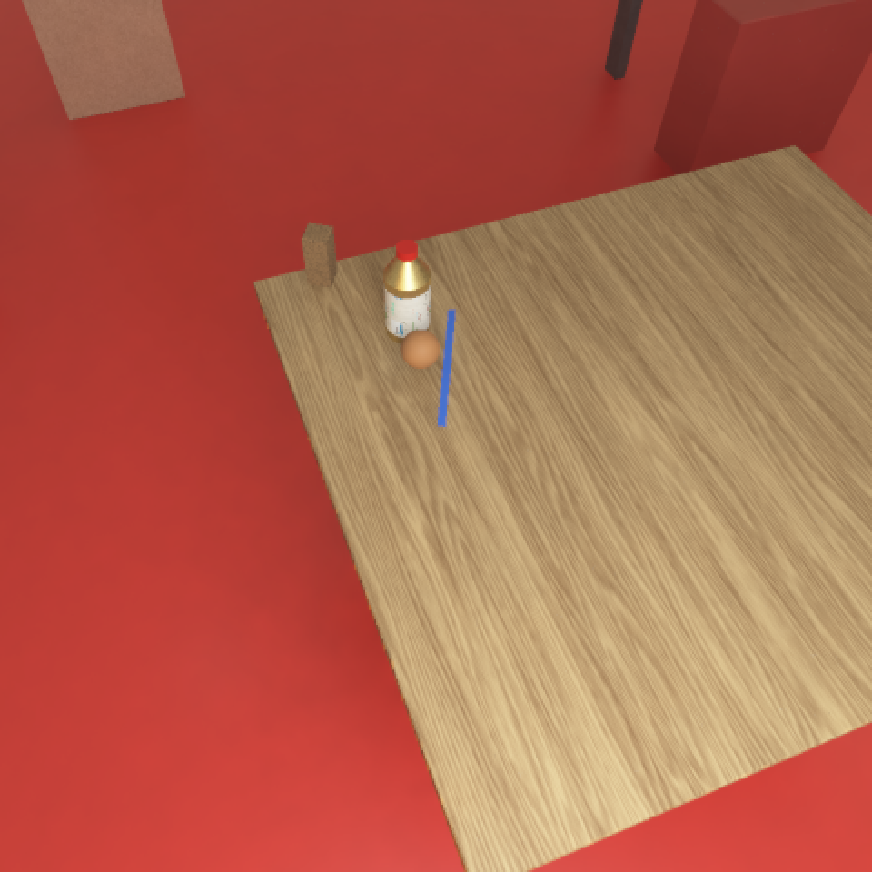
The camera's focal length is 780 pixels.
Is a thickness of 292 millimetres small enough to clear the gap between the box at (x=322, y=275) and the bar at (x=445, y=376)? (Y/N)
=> N
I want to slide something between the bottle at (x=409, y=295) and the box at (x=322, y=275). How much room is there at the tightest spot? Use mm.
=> 115 millimetres
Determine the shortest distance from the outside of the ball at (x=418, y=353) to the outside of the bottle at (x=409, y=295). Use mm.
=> 8 millimetres
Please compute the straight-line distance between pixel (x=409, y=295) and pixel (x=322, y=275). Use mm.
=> 199 millimetres
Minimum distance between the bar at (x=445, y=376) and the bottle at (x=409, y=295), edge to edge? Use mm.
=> 26 millimetres
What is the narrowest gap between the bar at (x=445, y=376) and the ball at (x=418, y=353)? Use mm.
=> 14 millimetres
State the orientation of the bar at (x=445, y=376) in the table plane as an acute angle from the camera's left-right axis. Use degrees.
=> 86°
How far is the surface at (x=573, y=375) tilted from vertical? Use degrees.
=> 90°
